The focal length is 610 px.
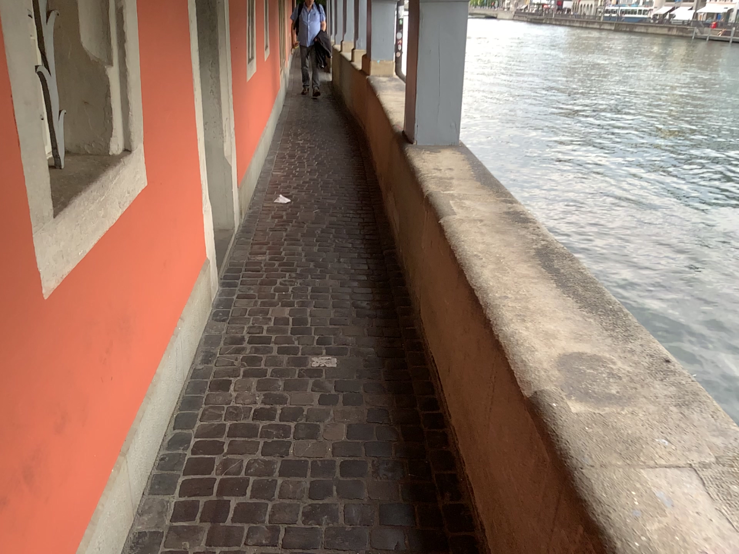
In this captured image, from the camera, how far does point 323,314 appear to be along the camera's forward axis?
10.1ft

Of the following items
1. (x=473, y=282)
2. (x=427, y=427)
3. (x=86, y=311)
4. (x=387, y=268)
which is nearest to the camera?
(x=86, y=311)

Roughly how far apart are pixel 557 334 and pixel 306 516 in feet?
2.95

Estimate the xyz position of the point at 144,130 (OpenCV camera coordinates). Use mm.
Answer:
(-684, -461, 1920)

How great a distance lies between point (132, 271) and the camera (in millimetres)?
1843

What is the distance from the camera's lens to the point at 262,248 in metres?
3.93

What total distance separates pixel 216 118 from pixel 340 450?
2024 mm

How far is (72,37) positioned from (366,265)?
225cm

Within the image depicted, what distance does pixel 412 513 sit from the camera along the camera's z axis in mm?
1849

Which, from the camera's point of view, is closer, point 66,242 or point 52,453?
point 52,453

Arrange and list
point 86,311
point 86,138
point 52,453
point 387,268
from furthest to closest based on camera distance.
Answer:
point 387,268 → point 86,138 → point 86,311 → point 52,453

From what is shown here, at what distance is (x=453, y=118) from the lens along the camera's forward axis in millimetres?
3807

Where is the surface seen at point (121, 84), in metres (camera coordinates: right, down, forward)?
(-0.70, -0.56, 1.78)

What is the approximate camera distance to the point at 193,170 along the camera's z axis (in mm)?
2641

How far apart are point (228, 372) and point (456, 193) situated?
1310 mm

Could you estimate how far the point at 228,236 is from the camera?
12.9ft

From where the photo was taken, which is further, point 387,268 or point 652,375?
point 387,268

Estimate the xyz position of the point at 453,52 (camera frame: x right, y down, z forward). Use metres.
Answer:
(0.54, -1.35, 3.67)

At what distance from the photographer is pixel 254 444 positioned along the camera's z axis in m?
2.12

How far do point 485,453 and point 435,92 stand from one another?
2573mm

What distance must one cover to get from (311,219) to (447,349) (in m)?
2.45

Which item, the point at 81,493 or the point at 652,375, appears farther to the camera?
the point at 652,375

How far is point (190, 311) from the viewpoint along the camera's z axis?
2.57 meters
